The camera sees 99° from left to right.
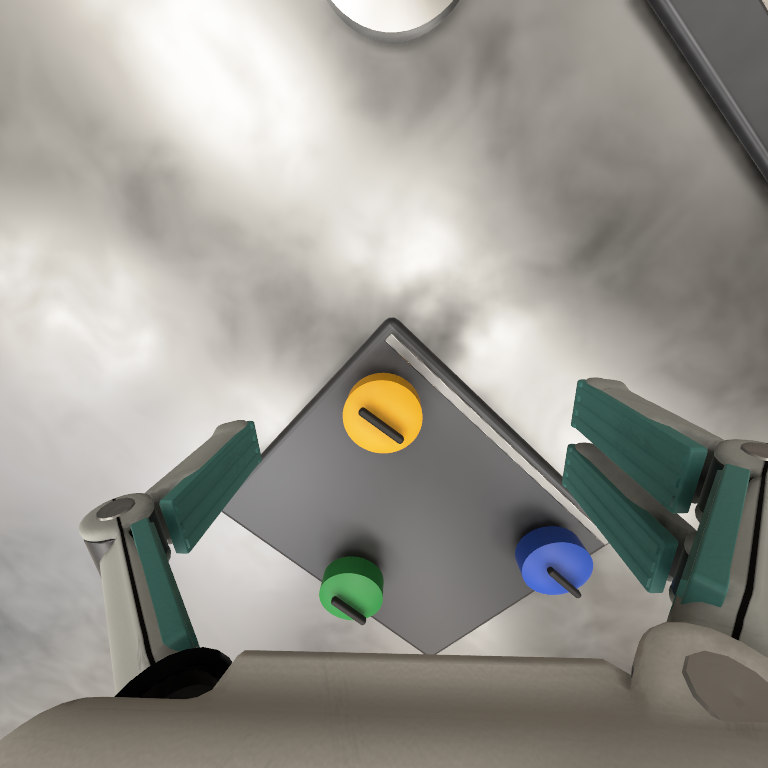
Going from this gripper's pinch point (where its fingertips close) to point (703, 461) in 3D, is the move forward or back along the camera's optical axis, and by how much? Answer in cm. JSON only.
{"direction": "back", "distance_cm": 5.6}

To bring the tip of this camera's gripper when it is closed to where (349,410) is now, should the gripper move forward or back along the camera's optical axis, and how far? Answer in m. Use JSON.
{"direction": "forward", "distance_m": 0.081}

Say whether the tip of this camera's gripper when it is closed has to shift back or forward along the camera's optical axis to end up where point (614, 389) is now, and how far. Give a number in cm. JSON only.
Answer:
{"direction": "back", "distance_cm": 2.5}

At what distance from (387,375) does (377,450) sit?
0.051 meters

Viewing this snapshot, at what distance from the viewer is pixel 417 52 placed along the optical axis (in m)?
0.182

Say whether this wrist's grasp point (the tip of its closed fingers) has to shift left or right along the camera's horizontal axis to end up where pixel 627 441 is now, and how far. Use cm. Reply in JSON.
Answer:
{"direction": "right", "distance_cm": 5.8}

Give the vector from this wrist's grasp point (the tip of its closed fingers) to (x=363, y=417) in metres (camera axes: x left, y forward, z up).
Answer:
(0.022, 0.070, 0.000)

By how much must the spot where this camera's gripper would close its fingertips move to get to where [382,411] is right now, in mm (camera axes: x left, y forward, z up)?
(11, 77, 4)

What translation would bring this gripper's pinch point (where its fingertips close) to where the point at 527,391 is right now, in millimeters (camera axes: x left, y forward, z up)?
(-97, 114, 15)

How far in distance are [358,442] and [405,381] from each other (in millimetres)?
51

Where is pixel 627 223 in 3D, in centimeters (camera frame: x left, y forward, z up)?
(-15.2, 20.4, 10.0)

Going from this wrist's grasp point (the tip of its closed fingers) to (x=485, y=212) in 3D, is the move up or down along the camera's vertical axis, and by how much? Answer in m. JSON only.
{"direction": "up", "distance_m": 0.128}

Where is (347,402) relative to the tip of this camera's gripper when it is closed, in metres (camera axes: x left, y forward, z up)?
(0.033, 0.081, 0.009)

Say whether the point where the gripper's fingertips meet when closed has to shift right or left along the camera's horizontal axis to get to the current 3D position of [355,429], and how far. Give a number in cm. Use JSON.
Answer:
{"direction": "left", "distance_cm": 2.8}

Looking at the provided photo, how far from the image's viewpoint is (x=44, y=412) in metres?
0.267

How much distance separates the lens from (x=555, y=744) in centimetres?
2.7

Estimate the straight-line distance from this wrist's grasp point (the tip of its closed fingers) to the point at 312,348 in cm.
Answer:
13.5

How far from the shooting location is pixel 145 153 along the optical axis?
0.204 meters

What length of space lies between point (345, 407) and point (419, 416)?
4.8 centimetres

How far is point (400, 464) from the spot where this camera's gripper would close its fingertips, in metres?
0.130
